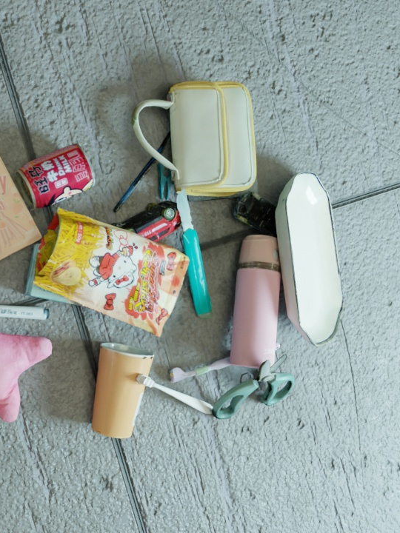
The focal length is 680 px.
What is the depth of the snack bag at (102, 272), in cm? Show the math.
Edge pixels: (41, 239), (178, 294)
Physical size parallel to the image plane: about 20.0 cm
Apparent size = sqrt((178 - 41)^2 + (294 - 239)^2) = 148 px
Distance = focal length * physical size / apparent size = 680 * 20.0 / 148 = 91.9 cm
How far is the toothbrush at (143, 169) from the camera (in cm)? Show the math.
Edge pixels: (170, 134), (114, 212)
Physical size parallel to the image plane: about 14.2 cm
Apparent size = sqrt((170 - 114)^2 + (212 - 134)^2) = 96 px
Distance = focal length * physical size / apparent size = 680 * 14.2 / 96 = 100.6 cm
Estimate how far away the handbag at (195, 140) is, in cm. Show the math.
Edge pixels: (133, 130), (254, 130)
Physical size parallel to the image plane: about 17.6 cm
Apparent size = 254 - 133 = 121 px
Distance = focal length * physical size / apparent size = 680 * 17.6 / 121 = 98.9 cm
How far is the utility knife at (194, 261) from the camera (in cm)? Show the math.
Edge pixels: (180, 190), (204, 315)
Physical size parallel to the image plane: about 18.8 cm
Apparent size = sqrt((204 - 180)^2 + (315 - 190)^2) = 127 px
Distance = focal length * physical size / apparent size = 680 * 18.8 / 127 = 100.7 cm
